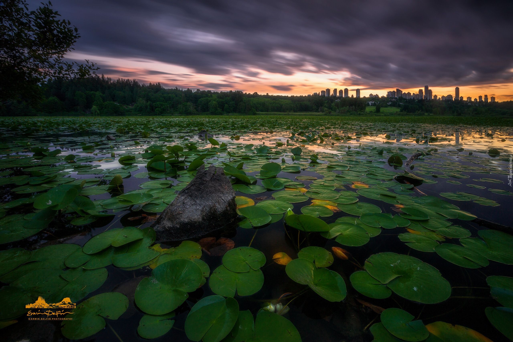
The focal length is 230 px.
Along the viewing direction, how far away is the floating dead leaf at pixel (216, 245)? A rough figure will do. 105cm or so.
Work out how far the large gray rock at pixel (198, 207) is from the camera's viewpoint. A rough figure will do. 117cm, roughly.
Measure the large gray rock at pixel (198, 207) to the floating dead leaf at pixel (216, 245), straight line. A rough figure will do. The distance is about 22cm.
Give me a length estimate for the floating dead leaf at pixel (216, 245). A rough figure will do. I'd put the floating dead leaf at pixel (216, 245) at 16cm.
